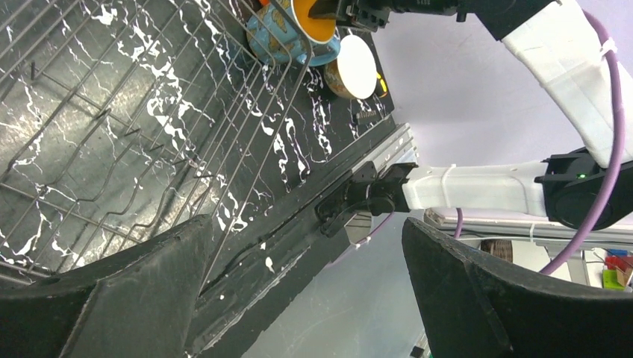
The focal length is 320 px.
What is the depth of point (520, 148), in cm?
68.3
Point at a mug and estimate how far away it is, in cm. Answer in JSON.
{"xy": [317, 27], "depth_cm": 46.7}
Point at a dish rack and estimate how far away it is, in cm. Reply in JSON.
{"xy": [141, 95], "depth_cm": 39.2}
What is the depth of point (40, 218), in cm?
32.3
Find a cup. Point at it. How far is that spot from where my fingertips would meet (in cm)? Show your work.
Where the fingertips would meet: pixel (305, 220), depth ≈ 14.9 cm
Cup: pixel (350, 71), depth ≈ 58.0 cm
Forward = object depth - fingertip depth = 58.0 - 14.9 = 43.1 cm
Right of the fingertips ≈ 7.4 cm
Down from the fingertips ≈ -21.7 cm
Distance = sqrt(forward^2 + right^2 + down^2) = sqrt(43.1^2 + 7.4^2 + (-21.7)^2) = 48.8 cm
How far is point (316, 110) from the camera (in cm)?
60.2
